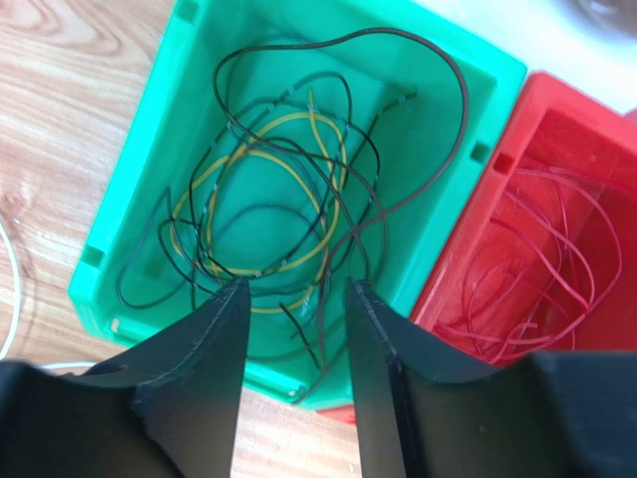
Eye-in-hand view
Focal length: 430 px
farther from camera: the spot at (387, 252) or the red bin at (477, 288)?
The red bin at (477, 288)
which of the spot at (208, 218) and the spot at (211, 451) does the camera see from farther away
The spot at (208, 218)
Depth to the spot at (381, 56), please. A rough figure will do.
18 cm
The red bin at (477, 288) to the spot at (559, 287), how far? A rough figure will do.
5 cm
